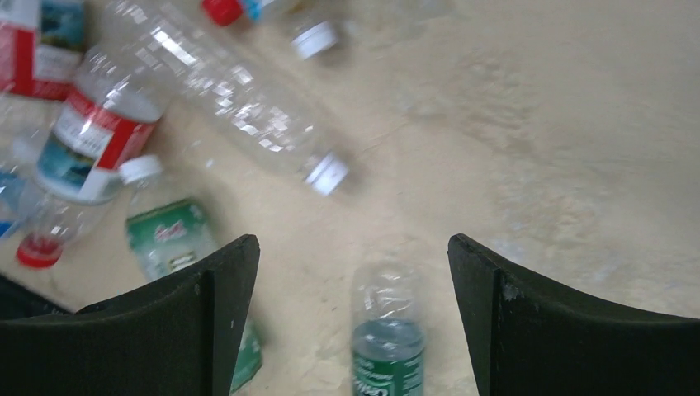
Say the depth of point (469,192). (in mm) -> 302 mm
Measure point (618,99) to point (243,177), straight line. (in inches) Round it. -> 12 in
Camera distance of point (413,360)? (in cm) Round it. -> 29 cm
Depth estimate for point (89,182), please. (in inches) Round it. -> 12 in
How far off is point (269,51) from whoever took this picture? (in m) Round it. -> 0.30 m
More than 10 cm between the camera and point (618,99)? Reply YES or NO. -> YES
